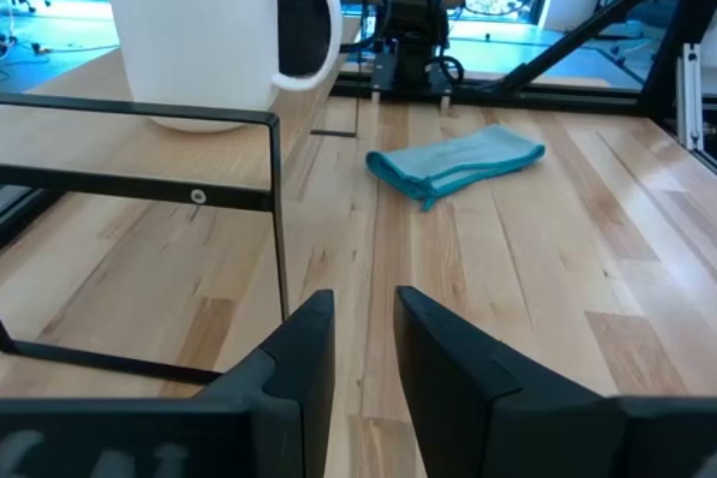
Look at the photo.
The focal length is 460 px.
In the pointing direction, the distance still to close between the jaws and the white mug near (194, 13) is 134 mm.
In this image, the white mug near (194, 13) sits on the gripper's left.
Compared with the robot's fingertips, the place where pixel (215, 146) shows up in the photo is higher.
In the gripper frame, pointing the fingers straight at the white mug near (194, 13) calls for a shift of 68 mm left and 77 mm up.
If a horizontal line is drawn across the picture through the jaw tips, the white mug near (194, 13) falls above it.
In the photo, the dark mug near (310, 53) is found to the left of the gripper.
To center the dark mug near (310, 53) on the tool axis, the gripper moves 17 mm left and 60 mm up.
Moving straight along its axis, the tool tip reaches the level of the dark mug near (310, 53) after 193 mm.
